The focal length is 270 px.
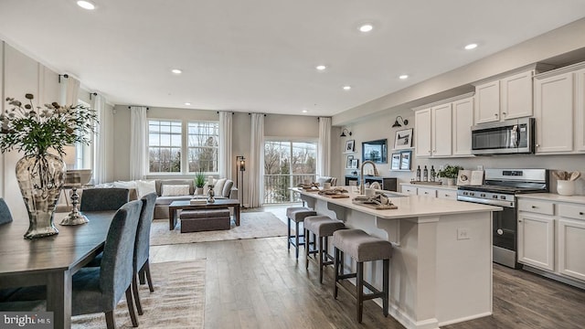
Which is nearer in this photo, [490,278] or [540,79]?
[490,278]

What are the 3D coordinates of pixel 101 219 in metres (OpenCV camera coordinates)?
(-1.72, 0.50, 2.44)

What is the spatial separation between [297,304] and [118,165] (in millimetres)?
6611

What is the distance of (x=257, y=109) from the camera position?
24.3 feet

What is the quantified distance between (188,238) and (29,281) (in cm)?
343

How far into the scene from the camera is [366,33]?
3.07 metres

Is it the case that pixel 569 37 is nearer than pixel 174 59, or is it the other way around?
pixel 569 37

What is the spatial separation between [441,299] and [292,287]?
1.37 metres

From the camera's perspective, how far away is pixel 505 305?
7.95 feet

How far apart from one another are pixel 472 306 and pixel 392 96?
170 inches

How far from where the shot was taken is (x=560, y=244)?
2814 millimetres

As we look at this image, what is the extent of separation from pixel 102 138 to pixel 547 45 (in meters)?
7.86

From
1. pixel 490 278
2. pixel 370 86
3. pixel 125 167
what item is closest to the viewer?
pixel 490 278

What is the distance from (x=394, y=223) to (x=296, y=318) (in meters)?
1.13

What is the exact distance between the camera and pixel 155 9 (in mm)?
2613

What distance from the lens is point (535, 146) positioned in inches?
129

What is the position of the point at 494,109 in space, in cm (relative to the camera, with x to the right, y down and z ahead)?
(277, -76, 371)

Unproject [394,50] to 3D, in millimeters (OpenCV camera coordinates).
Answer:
(1340, -1496, 3545)

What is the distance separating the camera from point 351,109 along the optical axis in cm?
726

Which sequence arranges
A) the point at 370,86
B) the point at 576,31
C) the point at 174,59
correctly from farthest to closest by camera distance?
the point at 370,86 > the point at 174,59 > the point at 576,31

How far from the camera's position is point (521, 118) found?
337 centimetres

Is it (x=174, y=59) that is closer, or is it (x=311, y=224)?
(x=311, y=224)

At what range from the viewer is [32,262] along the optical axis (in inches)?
53.9
